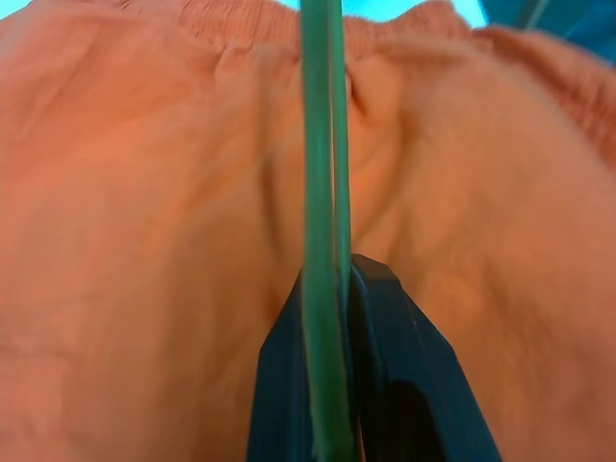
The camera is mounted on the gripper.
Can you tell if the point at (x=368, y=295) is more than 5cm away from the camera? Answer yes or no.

yes

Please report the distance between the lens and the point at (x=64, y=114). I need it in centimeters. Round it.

14

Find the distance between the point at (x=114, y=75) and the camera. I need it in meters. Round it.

0.15

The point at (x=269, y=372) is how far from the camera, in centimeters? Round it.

6

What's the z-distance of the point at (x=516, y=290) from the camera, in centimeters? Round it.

9

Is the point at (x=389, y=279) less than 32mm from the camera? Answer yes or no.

no

